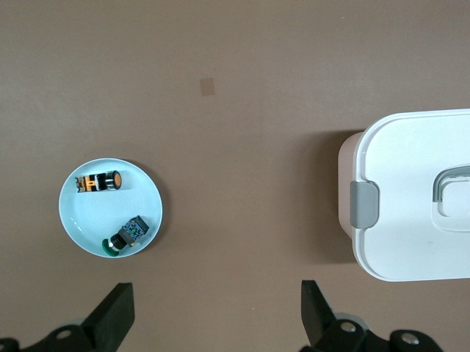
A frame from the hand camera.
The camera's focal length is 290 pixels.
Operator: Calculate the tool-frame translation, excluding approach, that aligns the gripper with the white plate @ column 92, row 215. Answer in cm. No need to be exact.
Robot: Left 26 cm and down 4 cm.
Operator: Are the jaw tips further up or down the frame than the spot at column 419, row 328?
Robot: Up.
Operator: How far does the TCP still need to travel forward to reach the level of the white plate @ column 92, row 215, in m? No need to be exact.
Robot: Around 0.36 m.
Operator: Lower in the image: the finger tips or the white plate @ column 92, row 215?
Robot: The finger tips.
